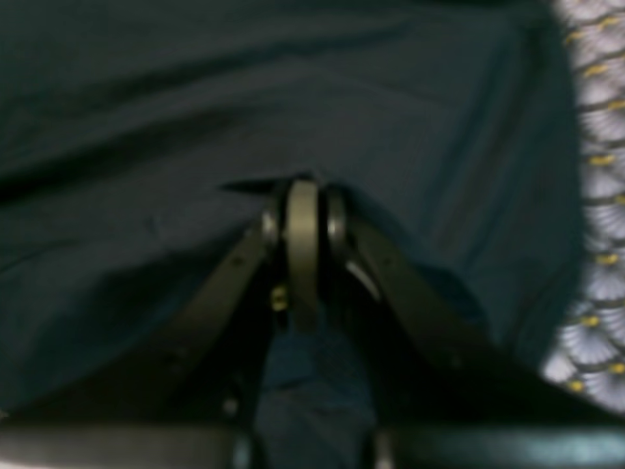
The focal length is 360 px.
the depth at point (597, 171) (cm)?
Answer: ~24.8 centimeters
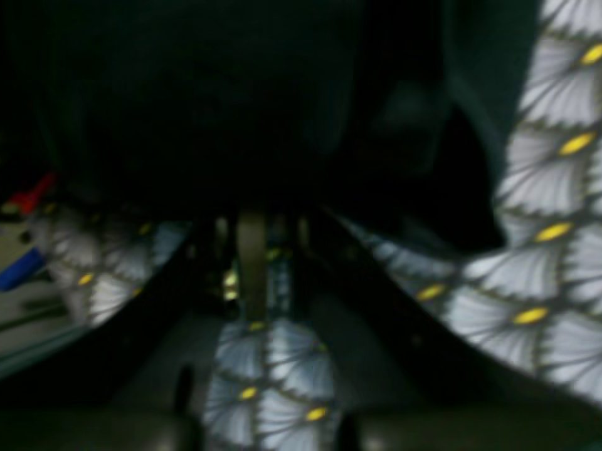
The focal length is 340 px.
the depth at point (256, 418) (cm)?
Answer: ~13.2 centimeters
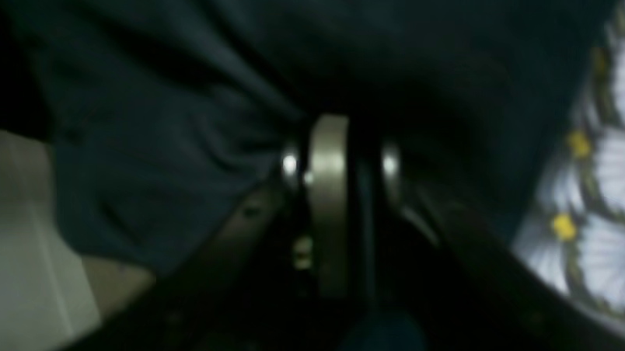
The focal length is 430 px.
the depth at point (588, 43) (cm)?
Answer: ~12.2 centimeters
